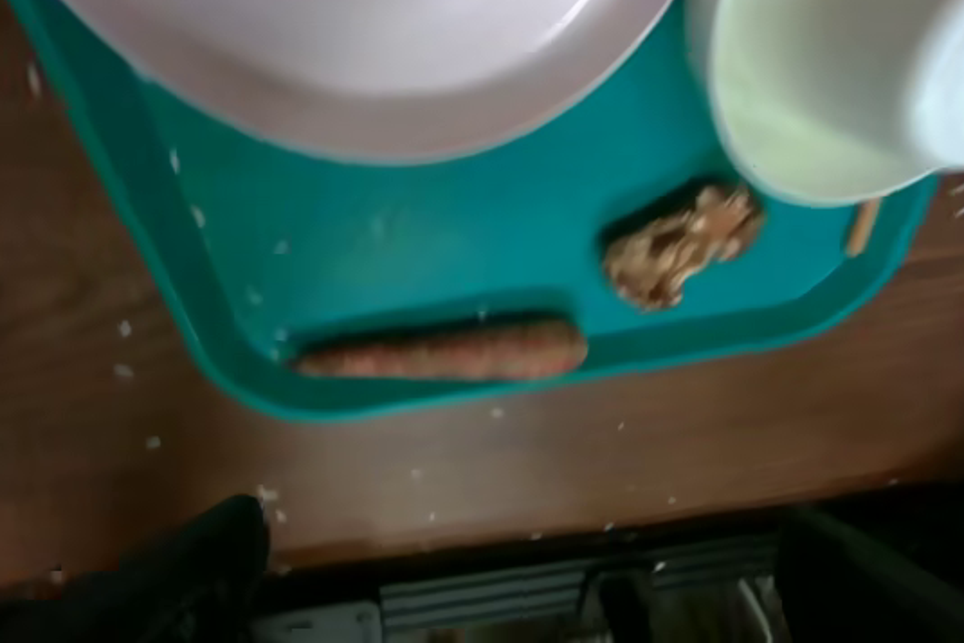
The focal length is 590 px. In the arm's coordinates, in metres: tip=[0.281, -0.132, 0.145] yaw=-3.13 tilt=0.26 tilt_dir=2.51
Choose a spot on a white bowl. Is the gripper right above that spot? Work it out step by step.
White bowl: pixel (375, 78)
Going straight down, the gripper lands at: (437, 185)
Offset right in the picture ≈ -0.018 m
Offset up in the picture ≈ 0.039 m
Picture right, in the arm's axes = (cos(yaw), sin(yaw)) = (cos(-3.13), sin(-3.13)) = (-1.000, -0.012)
Picture up, in the arm's axes = (-sin(yaw), cos(yaw)) = (0.012, -1.000)
Move = offset right × picture right + offset up × picture up = -0.018 × (-1.000, -0.012) + 0.039 × (0.012, -1.000) = (0.018, -0.039) m
New position = tip + move = (0.281, -0.132) + (0.018, -0.039) = (0.299, -0.171) m
Length of the move = √(0.018² + (-0.039)²) = 0.043 m
Lined up (within 0.02 m)? 0.043 ≥ 0.02, so no
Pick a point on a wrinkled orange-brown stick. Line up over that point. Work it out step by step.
Wrinkled orange-brown stick: pixel (532, 348)
Going straight down, the gripper lands at: (437, 185)
Offset right in the picture ≈ 0.031 m
Offset up in the picture ≈ -0.064 m
Picture right, in the arm's axes = (cos(yaw), sin(yaw)) = (cos(-3.13), sin(-3.13)) = (-1.000, -0.012)
Picture up, in the arm's axes = (-sin(yaw), cos(yaw)) = (0.012, -1.000)
Move = offset right × picture right + offset up × picture up = 0.031 × (-1.000, -0.012) + (-0.064) × (0.012, -1.000) = (-0.032, 0.064) m
New position = tip + move = (0.281, -0.132) + (-0.032, 0.064) = (0.249, -0.068) m
Length of the move = √((-0.032)² + 0.064²) = 0.072 m
Lined up before moving (within 0.02 m)? 0.072 ≥ 0.02, so no
